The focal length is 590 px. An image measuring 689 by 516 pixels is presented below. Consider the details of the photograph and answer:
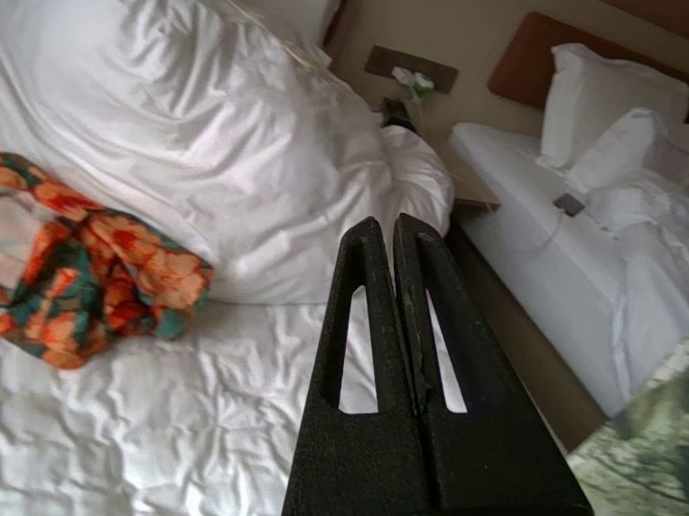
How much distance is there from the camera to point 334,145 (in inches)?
37.07

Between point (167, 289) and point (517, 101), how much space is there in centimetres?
172.3

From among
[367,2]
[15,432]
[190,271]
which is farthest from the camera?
[367,2]

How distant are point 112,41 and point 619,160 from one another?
1588mm

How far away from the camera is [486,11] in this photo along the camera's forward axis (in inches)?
72.91

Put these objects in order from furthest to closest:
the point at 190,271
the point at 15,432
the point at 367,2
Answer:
the point at 367,2
the point at 190,271
the point at 15,432

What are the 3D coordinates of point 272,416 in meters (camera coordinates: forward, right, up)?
(0.783, -0.100, -0.214)

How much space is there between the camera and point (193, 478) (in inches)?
26.49

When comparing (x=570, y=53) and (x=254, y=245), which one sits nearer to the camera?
(x=254, y=245)

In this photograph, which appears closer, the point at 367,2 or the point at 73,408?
the point at 73,408

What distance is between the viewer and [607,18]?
2036mm

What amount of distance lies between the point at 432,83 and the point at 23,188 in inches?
57.48

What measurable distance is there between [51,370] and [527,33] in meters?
1.800

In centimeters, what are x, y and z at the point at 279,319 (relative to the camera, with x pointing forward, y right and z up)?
(92.9, -10.7, -9.9)

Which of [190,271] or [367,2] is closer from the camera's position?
[190,271]

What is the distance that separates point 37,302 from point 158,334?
0.152m

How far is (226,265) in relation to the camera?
863 millimetres

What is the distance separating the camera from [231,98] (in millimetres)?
842

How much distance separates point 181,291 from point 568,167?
1.578 metres

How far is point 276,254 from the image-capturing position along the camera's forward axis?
893 millimetres

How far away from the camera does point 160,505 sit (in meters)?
0.633

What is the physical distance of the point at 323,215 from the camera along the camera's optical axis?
924mm

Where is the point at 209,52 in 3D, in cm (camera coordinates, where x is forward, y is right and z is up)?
(84.1, -19.9, 29.8)
